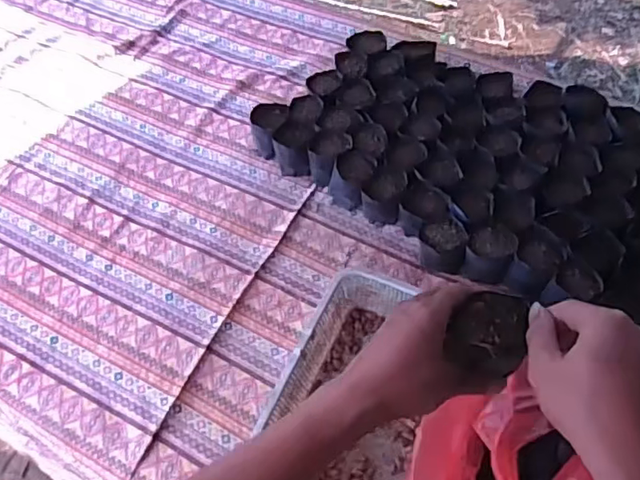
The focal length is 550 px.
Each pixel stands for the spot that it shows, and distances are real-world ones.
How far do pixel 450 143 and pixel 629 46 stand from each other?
2.068m

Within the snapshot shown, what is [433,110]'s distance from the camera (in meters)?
0.878

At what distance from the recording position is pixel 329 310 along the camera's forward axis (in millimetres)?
714

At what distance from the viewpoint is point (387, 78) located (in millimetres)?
929

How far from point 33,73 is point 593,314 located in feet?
3.666

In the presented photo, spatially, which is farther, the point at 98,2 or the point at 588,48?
the point at 588,48

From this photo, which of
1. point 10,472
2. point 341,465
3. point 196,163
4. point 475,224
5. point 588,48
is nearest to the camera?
point 341,465

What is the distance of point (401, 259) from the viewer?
32.26 inches

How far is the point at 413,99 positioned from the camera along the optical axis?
89.5cm

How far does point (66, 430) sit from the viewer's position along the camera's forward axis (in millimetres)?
725

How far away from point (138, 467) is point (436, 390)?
1.494 feet

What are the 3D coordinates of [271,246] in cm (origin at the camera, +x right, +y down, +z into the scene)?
(-7.4, 0.9, 84.5)

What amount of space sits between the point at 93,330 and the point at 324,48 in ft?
2.181

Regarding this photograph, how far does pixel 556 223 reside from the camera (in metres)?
0.753

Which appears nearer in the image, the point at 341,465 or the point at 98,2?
the point at 341,465

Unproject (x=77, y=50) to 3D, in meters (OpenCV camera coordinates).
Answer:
(-0.487, -0.381, 1.115)

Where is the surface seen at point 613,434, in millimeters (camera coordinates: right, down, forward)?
(172, 114, 318)

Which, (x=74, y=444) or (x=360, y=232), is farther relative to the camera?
(x=360, y=232)

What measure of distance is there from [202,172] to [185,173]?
0.029 m

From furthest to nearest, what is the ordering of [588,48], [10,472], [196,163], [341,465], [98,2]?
[588,48], [10,472], [98,2], [196,163], [341,465]

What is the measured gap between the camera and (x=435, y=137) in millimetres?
845

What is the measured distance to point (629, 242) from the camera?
731 millimetres

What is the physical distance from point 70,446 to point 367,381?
20.57 inches
